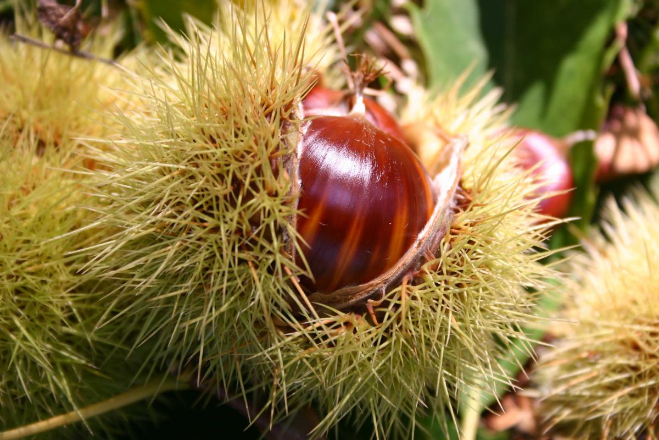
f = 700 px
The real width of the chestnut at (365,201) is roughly 0.03m.
